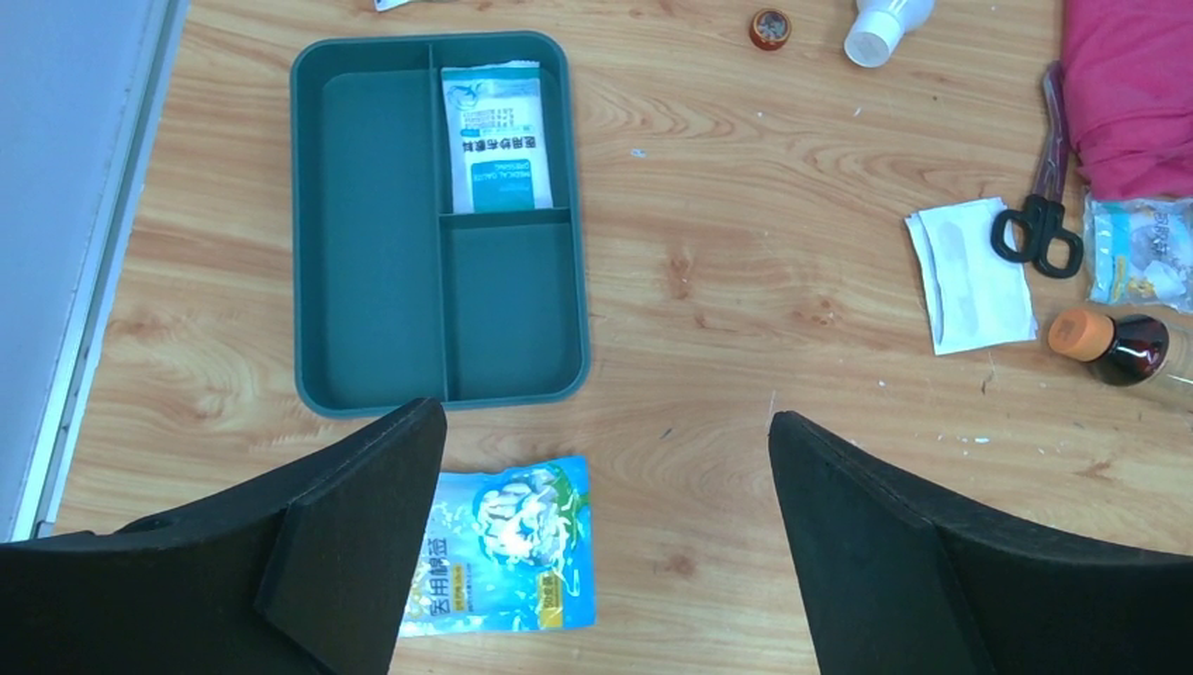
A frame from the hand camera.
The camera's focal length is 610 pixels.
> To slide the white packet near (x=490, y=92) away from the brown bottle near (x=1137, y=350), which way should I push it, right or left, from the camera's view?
Left
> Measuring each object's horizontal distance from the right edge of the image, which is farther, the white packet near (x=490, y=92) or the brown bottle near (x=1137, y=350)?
The white packet
